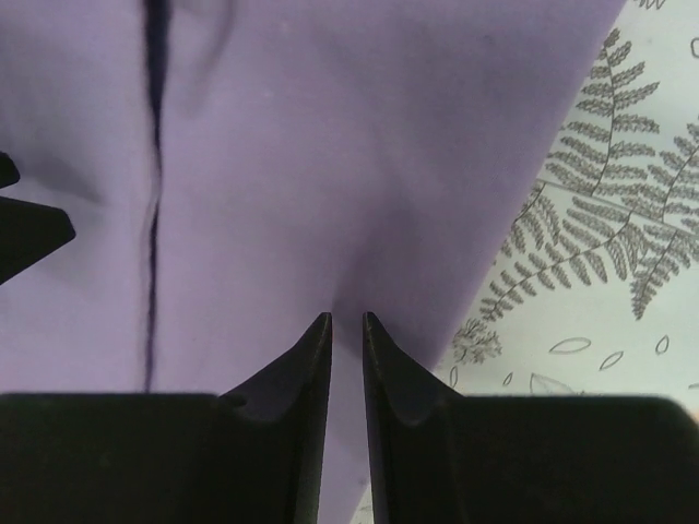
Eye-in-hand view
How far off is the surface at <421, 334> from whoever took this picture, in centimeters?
15.2
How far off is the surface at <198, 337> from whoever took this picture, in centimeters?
18.2
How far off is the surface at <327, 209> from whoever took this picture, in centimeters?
14.3
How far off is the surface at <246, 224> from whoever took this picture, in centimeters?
15.4
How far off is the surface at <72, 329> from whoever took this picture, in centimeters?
20.7
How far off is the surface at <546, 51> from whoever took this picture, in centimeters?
10.9
